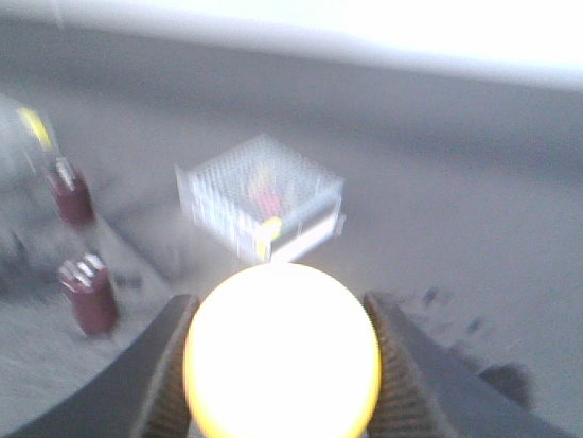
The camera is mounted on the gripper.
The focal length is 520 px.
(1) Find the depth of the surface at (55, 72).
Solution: Roughly 85.0cm.
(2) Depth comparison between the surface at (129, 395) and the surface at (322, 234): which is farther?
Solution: I'd go with the surface at (322, 234).
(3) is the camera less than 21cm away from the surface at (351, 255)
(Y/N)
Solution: N.
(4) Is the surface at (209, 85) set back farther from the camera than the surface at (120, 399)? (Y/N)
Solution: Y.
